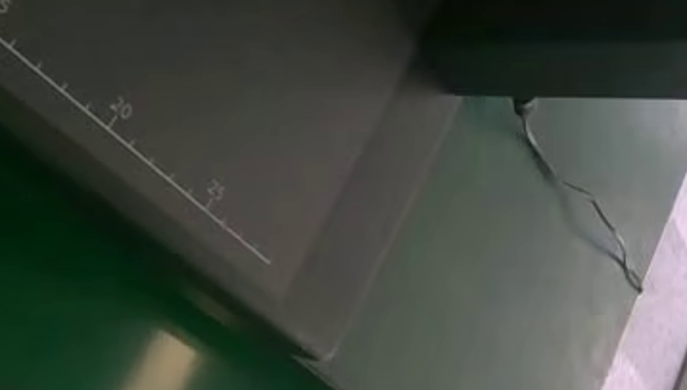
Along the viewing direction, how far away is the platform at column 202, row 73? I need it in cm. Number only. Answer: 31.4
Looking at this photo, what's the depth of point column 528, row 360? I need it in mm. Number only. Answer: 561
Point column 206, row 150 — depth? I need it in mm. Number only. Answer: 317
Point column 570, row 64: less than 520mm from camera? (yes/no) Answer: yes
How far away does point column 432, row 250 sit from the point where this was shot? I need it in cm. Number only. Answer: 47.2
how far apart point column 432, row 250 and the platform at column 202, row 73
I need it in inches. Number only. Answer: 8.0
